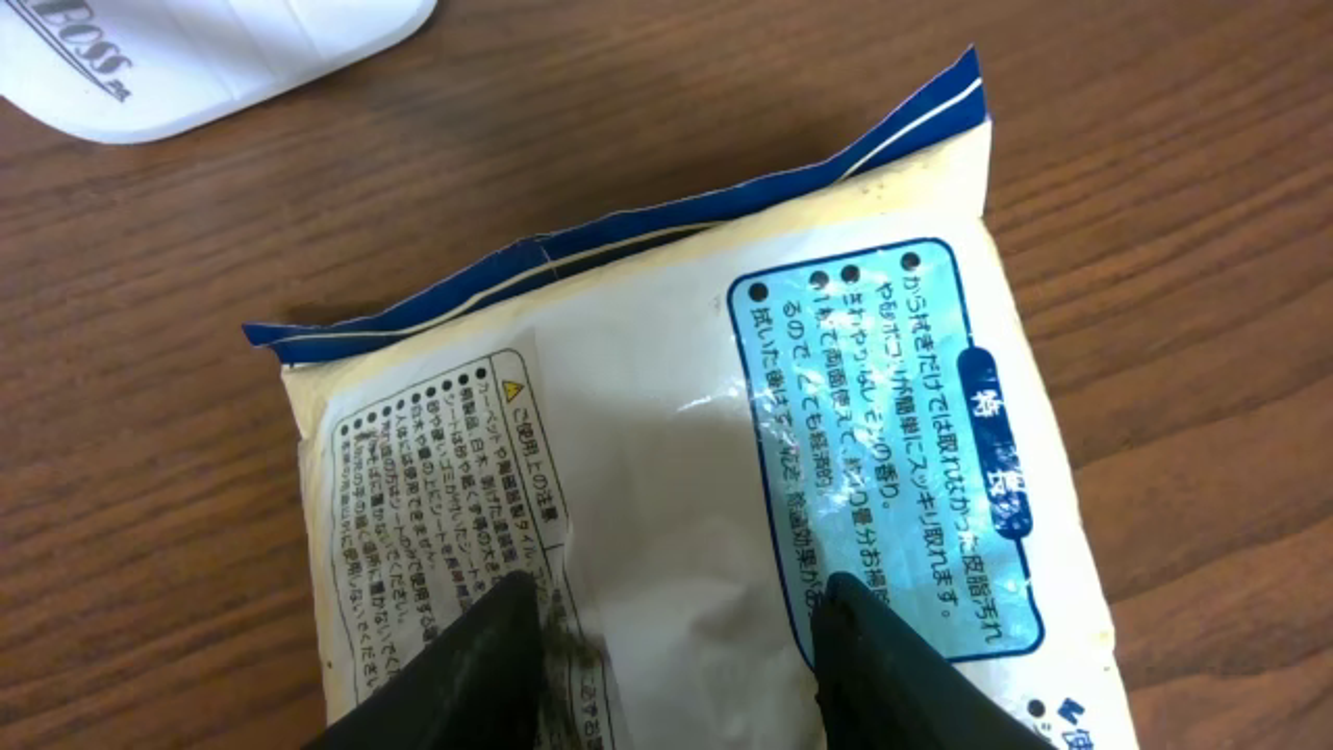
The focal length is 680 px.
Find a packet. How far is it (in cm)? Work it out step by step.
Position in the image: (700, 407)
Edges: (312, 576), (1046, 401)
Size in the image = √((1046 − 312)² + (576 − 401)²) = 755 px
Real size ≈ 10.6 cm
Depth = focal length × real size / size in the image = 680 × 10.6 / 755 = 9.5 cm
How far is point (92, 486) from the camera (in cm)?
12.3
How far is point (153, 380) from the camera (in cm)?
13.0
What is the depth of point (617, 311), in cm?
9.2
